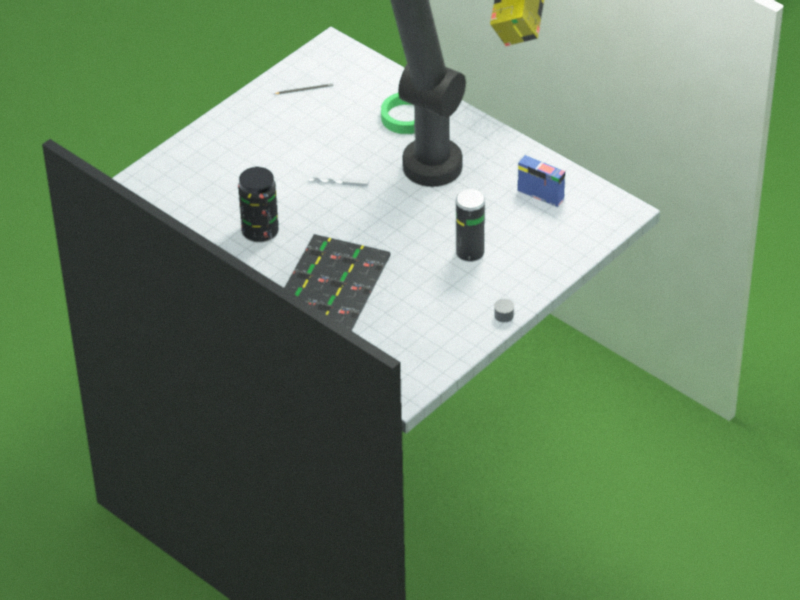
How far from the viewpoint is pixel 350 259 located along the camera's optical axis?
4445mm

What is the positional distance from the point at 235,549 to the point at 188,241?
0.791 meters

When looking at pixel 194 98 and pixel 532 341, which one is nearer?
pixel 532 341

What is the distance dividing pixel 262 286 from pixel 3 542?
1.170 m

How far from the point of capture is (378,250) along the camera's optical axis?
4.460 metres

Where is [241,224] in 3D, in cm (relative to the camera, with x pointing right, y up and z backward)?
(-28.6, 13.6, -448.5)

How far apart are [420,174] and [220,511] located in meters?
0.763

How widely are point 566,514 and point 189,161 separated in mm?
1101

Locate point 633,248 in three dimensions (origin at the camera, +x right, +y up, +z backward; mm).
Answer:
(485, 107, -5165)

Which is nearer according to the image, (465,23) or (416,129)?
(416,129)

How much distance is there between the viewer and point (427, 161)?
15.020 ft

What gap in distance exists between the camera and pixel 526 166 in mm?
4527

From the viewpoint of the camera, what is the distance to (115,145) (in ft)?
19.437

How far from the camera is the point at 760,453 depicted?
519.6 cm

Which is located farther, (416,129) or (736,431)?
(736,431)

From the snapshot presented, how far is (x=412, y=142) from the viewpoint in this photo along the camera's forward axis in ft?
15.196

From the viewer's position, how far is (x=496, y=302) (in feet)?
14.245
